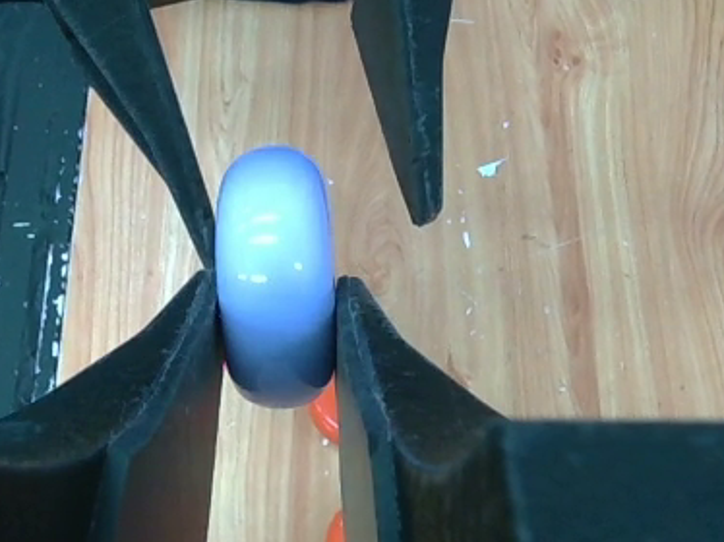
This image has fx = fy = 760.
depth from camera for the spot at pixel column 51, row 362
Roughly 382mm from the viewpoint.

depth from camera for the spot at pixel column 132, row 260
Roughly 394mm from the viewpoint.

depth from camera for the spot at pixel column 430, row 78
Roughly 168mm from the viewpoint.

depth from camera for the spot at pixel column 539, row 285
Roughly 399mm from the viewpoint.

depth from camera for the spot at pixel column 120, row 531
Roughly 66mm from the viewpoint.

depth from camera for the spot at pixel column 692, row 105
Roughly 424mm from the viewpoint.

